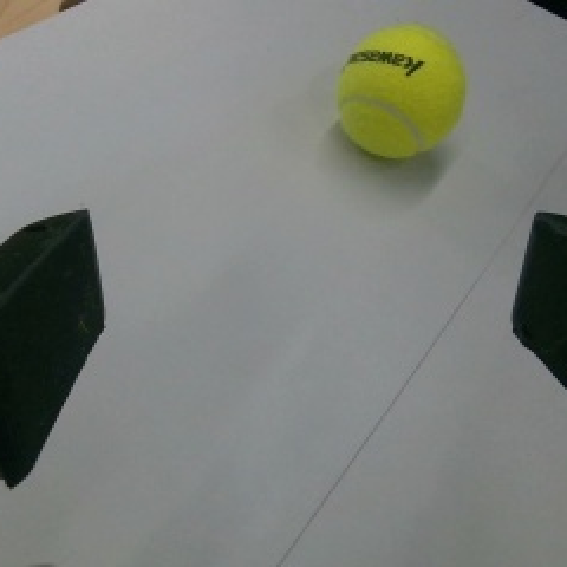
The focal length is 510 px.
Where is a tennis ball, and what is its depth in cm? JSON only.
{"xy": [402, 72], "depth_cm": 24.3}
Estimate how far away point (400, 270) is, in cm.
25.2
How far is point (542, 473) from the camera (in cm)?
20.8
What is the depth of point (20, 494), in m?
0.175
